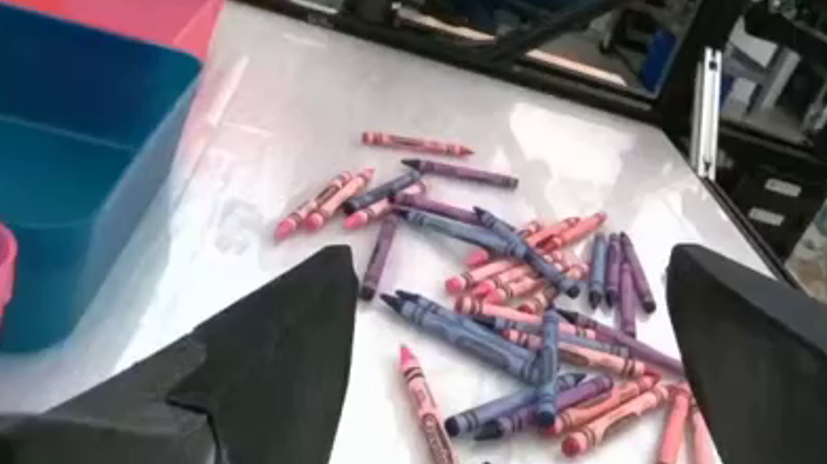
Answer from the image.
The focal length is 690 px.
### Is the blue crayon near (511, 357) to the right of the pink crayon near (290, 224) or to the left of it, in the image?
right

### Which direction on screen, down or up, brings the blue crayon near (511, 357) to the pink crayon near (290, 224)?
up

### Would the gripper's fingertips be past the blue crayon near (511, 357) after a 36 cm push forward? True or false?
true

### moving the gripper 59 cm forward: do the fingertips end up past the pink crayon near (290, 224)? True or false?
true

